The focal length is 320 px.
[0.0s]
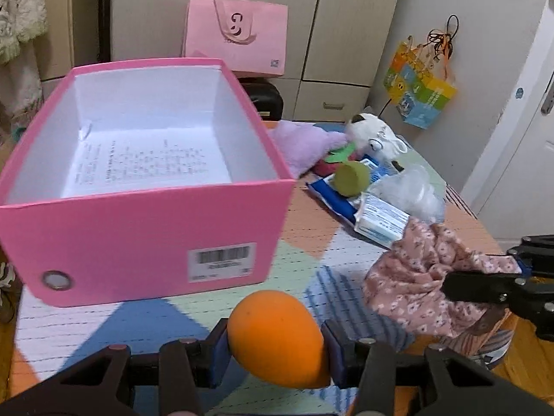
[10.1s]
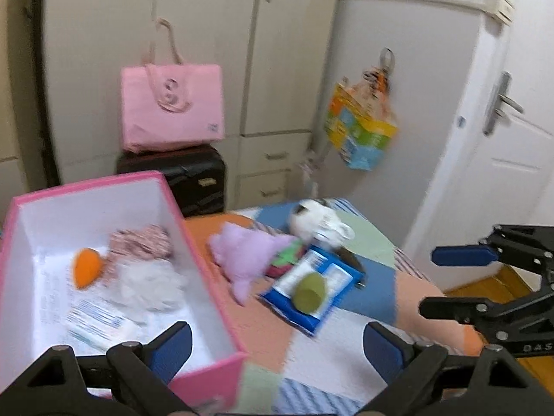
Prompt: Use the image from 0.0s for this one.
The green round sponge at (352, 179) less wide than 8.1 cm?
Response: yes

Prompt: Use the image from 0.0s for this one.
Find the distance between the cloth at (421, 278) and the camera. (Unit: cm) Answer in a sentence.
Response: The cloth at (421, 278) sits about 19.6 cm away.

